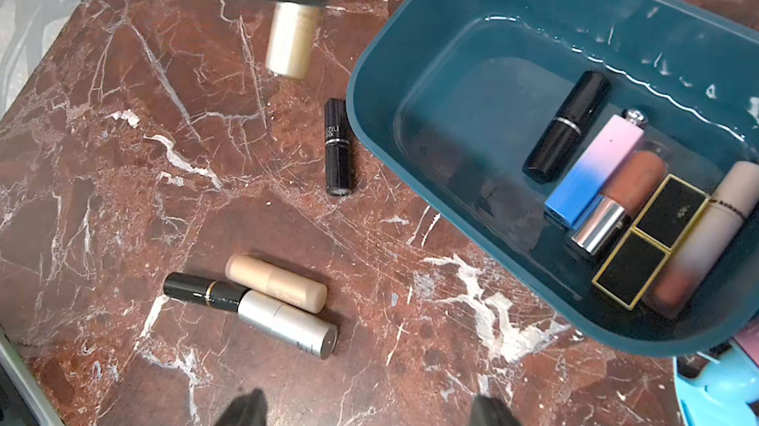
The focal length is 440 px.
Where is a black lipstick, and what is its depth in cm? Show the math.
Location: (337, 146)
Edge pixels: (336, 98), (339, 195)
Span in pixels = √((339 − 336)² + (195 − 98)²) = 97 px
Physical span ≈ 7.8 cm
Depth = focal length × physical span ÷ span in pixels = 440 × 7.8 ÷ 97 = 35.4 cm
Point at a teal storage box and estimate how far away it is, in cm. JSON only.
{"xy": [463, 59], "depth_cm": 35.0}
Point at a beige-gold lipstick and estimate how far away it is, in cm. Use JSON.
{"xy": [290, 40], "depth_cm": 20.8}
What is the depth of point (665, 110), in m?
0.284
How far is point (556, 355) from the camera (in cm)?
26.5
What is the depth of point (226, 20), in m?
0.478
